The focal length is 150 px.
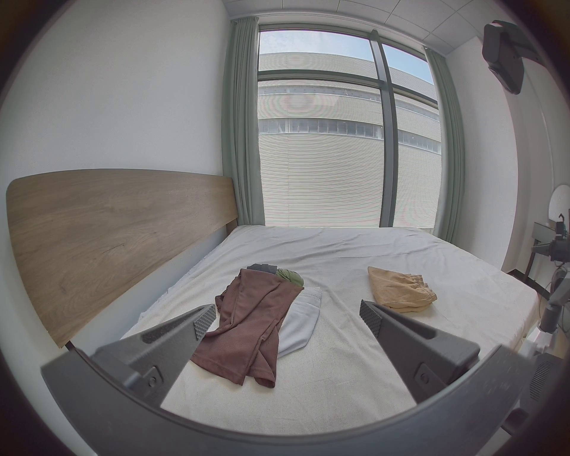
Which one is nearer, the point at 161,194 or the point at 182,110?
the point at 161,194

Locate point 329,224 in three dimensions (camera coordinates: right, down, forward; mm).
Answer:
(467, -40, 1601)

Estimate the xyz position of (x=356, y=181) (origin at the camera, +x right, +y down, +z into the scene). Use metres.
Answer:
(0.745, -0.491, 1.496)

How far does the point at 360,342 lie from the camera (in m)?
0.337

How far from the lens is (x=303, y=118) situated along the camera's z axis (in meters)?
1.347

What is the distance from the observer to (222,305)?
442 mm

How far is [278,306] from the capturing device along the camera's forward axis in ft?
1.445

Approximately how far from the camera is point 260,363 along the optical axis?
0.880 ft

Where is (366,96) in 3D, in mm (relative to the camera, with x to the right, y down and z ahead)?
(893, -1439, 1247)

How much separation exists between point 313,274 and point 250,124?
4.350ft

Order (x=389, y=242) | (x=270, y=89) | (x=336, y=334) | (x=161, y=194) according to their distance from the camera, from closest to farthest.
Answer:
(x=336, y=334) < (x=161, y=194) < (x=389, y=242) < (x=270, y=89)

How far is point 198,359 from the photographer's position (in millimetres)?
265

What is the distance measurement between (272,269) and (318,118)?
1.510m

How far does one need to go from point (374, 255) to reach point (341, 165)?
1.013m

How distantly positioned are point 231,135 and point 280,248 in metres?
1.121

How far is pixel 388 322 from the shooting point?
0.211ft

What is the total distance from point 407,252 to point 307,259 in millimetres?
681

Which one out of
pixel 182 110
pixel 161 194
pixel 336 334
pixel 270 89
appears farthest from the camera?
pixel 270 89

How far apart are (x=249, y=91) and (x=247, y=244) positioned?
1.371 m

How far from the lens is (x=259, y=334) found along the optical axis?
33.5cm

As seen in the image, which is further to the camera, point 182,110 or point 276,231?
point 276,231

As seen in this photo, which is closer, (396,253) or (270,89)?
(396,253)

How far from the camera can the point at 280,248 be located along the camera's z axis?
3.139 feet
